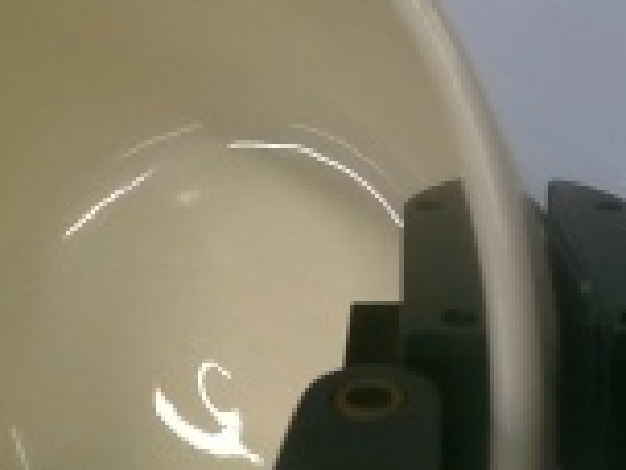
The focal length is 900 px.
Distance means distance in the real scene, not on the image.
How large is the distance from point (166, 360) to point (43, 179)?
0.131 ft

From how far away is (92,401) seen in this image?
0.513ft

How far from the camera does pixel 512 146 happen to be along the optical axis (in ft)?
0.77

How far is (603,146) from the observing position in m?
0.22

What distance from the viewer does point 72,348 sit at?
159 millimetres

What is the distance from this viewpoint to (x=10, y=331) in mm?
165

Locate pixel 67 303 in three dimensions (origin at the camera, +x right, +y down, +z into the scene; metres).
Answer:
(-0.041, 0.011, 0.161)

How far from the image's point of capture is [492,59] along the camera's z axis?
24.8cm

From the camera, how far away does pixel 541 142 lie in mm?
232

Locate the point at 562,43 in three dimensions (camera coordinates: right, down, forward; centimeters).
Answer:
(7.0, -5.3, 24.1)

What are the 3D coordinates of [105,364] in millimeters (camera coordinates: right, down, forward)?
(-34, 21, 155)

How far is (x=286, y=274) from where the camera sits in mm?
135

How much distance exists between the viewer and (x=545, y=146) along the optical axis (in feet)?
0.76
